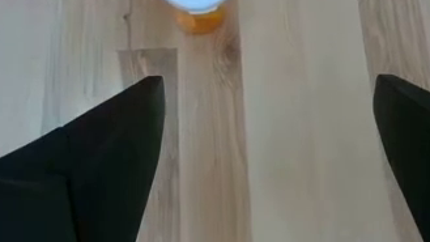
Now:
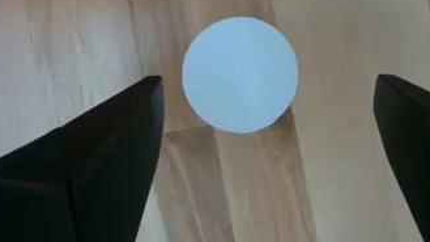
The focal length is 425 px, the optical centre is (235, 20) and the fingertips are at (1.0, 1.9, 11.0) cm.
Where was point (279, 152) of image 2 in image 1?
[225, 77]
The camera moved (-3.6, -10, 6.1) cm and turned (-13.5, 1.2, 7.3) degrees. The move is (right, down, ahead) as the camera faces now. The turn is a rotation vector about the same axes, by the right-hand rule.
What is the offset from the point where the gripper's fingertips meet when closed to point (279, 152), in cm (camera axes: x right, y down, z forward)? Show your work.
Same point in image 1: (225, 77)
Lens distortion: small
With the camera's turn undone = (225, 77) rotated by (13.5, -1.2, -7.3) degrees = (217, -22)
Parallax in y = -22 - 152 = -174 px
Pixels from centre = -22 - 20 = -42 px
Depth = (focal length × move down - pixels from centre × move ahead) / parallax = (425 × (-10) - (-42) × 6.1) / (-174) = (-4250 - (-256.2)) / (-174) = -3993.8 / (-174) = 23.0 cm
Right of the camera = (x - centre x) × depth / focal length = (279 - 235) × 23.0 / 425 = 2.4 cm
Down from the camera = (y - centre y) × depth / focal length = (152 - 20) × 23.0 / 425 = 7.1 cm
Offset = (right, down, depth) - fingertips = (2.4, 7.1, 23.0) - (1.0, 1.9, 11.0) = (1.4, 5.2, 12.0) cm
If I closed now, would that point be between the fingertips? no
